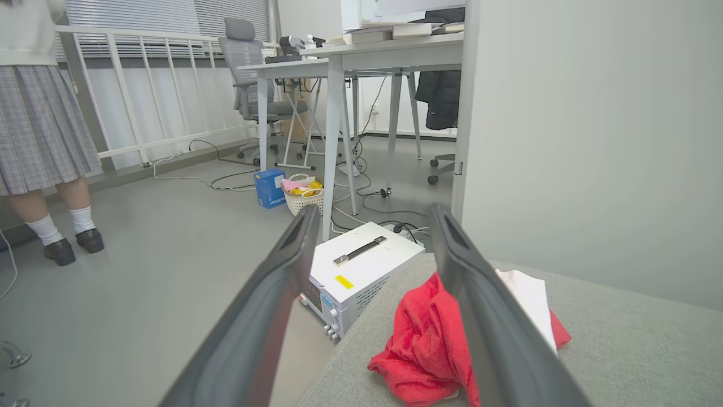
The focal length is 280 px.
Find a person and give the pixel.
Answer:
(39, 130)

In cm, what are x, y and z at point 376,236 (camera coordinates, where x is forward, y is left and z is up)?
(91.7, -5.2, -13.9)

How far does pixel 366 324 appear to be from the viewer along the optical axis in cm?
38.1

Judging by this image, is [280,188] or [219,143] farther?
[219,143]

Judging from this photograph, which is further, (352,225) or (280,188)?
(280,188)

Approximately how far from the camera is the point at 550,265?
63.6 centimetres

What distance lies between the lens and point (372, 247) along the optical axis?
0.86 meters

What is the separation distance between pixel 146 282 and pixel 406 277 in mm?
1068

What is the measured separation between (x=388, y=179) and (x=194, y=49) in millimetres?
2030

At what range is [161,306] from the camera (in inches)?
35.74

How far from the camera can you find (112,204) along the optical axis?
1.77 metres

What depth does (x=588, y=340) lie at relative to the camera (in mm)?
302

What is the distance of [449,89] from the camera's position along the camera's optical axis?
1.50 metres

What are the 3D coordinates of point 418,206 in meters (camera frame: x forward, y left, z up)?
(1.489, -0.313, -0.064)

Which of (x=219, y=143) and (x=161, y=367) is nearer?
(x=161, y=367)

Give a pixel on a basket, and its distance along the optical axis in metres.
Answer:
(305, 195), 1.353 metres

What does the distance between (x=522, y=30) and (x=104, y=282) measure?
155.5cm

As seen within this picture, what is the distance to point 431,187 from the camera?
5.677ft

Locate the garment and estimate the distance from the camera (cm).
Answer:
[423, 344], 26.5 cm

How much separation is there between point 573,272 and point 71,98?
5.660 feet
